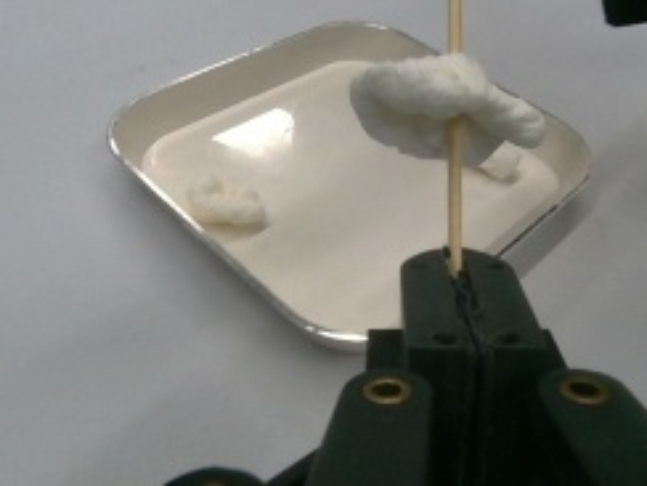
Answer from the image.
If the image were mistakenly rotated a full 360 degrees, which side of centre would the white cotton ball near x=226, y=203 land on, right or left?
Left

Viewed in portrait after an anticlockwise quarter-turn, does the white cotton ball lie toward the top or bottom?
Bottom

